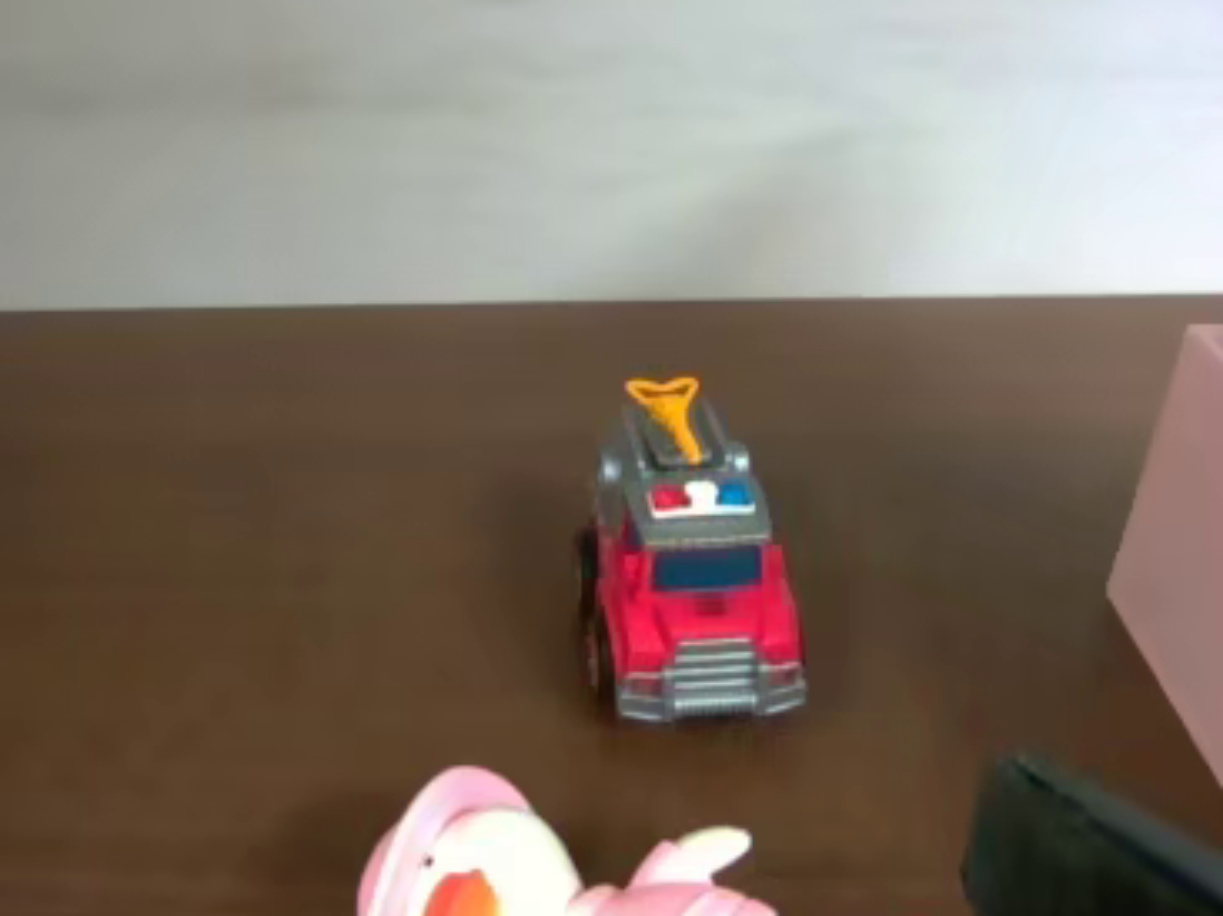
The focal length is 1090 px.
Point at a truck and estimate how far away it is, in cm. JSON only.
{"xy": [686, 603], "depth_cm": 32.6}
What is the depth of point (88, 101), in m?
0.600
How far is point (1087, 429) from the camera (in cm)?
47.5
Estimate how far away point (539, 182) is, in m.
0.598
